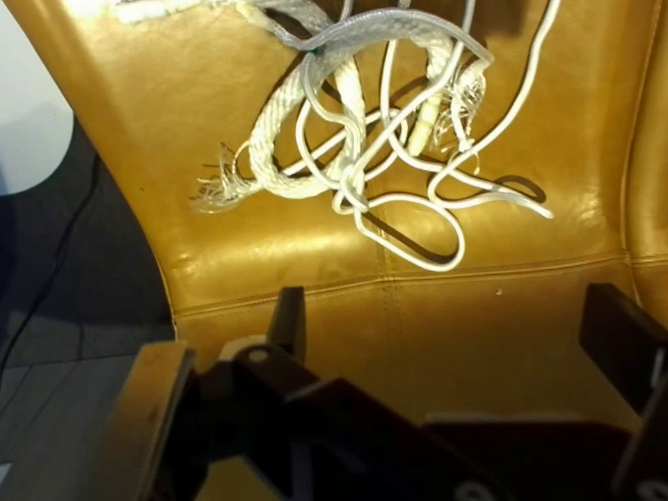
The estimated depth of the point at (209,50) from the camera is 372 mm.
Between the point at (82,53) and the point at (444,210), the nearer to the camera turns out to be the point at (82,53).
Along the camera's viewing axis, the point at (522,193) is 423 mm out.
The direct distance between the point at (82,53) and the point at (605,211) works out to 428 mm.
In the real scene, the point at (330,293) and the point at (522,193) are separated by 193 mm, point to point.
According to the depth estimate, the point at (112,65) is 381 mm from the camera.
